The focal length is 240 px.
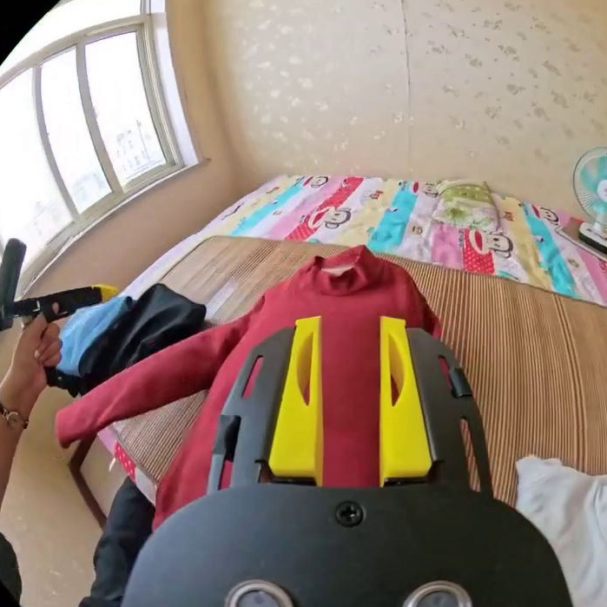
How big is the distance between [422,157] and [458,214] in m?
0.47

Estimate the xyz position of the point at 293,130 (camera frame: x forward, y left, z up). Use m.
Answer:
(1.341, 0.106, 1.087)

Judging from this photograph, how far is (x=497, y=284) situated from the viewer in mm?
531

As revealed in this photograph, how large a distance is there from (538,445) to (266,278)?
2.594 ft

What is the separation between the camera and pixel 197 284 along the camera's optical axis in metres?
0.82

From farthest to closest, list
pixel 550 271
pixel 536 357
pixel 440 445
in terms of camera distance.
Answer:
pixel 550 271 → pixel 536 357 → pixel 440 445

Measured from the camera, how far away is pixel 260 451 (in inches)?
2.43

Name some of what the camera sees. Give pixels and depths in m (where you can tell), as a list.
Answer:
- patterned bedsheet (383, 218): 0.898 m
- white cloth (576, 526)

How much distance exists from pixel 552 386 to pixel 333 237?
2.566 ft

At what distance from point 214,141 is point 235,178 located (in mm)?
340

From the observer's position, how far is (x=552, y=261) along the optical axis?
21.46 inches

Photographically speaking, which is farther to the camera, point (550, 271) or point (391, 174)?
point (391, 174)

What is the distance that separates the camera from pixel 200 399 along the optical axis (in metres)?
0.48

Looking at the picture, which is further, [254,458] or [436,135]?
[436,135]

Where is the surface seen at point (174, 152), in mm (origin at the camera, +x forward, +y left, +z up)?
(1454, 953, 1070)

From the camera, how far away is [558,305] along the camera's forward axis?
42.0 centimetres

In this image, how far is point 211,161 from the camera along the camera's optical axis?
61.78 inches

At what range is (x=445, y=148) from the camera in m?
0.95
